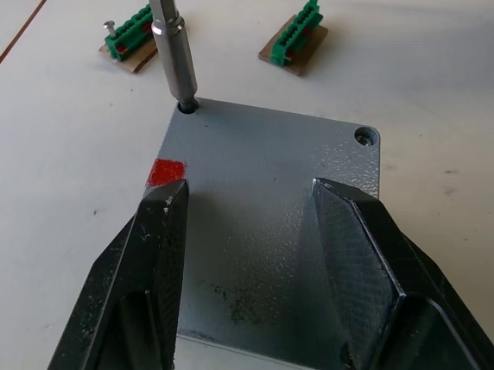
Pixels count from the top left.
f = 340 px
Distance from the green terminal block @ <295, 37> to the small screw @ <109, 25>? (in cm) Roughly 10.6 cm
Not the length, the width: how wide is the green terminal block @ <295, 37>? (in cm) Roughly 1.4 cm
